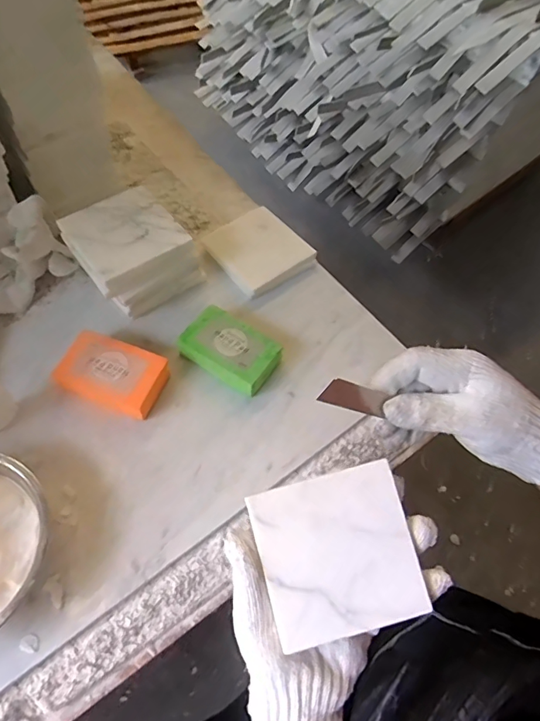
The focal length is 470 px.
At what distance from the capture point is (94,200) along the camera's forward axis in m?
0.609

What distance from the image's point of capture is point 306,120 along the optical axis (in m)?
1.644

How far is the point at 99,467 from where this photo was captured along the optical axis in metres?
0.435

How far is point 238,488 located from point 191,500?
0.043 meters

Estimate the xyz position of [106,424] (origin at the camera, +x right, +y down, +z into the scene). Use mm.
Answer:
(-158, 62, 457)

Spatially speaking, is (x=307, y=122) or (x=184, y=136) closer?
(x=184, y=136)

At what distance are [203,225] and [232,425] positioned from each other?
28.9 cm

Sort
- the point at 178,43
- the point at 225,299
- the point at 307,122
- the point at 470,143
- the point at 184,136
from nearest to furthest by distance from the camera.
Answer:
the point at 225,299, the point at 184,136, the point at 470,143, the point at 307,122, the point at 178,43

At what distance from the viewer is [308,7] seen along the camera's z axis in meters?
1.527

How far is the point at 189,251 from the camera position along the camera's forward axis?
0.491 meters

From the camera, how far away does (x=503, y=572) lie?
49.98 inches

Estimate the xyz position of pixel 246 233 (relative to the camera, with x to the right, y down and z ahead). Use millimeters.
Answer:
(-29, -156, 578)

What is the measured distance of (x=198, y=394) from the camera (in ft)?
1.583

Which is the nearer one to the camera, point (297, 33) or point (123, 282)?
point (123, 282)

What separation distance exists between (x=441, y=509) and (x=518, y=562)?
22.8 centimetres

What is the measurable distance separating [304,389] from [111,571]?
9.63 inches

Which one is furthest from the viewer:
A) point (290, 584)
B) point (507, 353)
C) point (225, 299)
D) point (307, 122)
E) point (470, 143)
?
point (507, 353)

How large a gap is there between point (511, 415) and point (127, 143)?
2.100 feet

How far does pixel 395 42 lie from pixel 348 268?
70.0cm

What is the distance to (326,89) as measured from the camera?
1577mm

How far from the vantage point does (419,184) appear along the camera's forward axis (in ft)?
4.669

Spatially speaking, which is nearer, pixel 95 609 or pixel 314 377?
pixel 95 609

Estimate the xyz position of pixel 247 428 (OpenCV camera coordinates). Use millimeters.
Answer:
(-22, 68, 468)
